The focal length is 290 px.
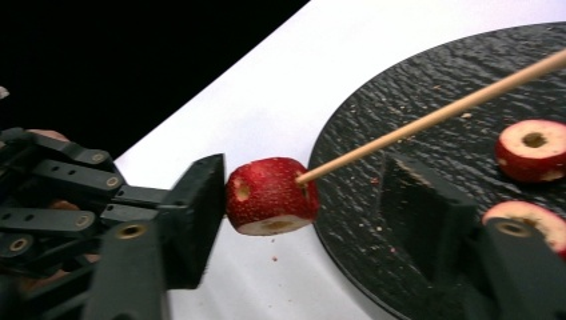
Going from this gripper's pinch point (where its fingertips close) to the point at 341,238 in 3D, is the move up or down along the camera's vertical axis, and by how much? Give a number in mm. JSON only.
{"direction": "down", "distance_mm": 36}

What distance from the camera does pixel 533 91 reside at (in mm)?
172

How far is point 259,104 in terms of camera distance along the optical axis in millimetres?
354

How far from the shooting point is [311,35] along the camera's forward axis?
16.63 inches

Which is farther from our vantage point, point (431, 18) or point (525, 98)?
point (431, 18)

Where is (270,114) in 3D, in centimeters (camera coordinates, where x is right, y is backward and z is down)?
(-1.4, -32.5, -5.1)

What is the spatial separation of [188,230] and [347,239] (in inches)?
4.33

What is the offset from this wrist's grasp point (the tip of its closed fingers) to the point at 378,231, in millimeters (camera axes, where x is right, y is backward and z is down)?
(43, -44, 32)

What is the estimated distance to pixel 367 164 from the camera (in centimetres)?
19.4

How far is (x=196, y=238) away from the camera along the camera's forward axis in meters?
0.070

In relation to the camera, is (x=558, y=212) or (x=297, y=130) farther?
(x=297, y=130)

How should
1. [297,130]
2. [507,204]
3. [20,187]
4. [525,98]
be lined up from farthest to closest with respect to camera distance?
[297,130] → [525,98] → [20,187] → [507,204]

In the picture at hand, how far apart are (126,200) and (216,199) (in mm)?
82

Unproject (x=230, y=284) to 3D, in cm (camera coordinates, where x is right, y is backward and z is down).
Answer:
(-3.5, -19.7, 8.5)

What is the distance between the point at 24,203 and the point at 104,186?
0.049 meters

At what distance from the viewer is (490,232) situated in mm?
65

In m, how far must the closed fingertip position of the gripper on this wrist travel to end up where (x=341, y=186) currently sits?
0.080

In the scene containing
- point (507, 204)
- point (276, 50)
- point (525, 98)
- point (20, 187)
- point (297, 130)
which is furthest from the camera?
point (276, 50)

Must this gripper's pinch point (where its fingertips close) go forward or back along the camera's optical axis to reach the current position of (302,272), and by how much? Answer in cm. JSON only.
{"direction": "forward", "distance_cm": 6.5}

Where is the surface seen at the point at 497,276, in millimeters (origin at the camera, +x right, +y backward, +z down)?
(42, -56, 23)

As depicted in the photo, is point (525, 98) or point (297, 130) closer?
point (525, 98)

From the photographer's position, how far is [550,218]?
0.366 feet

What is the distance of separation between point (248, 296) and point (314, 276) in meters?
0.045

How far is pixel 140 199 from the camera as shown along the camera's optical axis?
143 millimetres

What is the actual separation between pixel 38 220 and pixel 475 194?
8.49 inches

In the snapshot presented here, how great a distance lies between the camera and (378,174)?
0.611ft
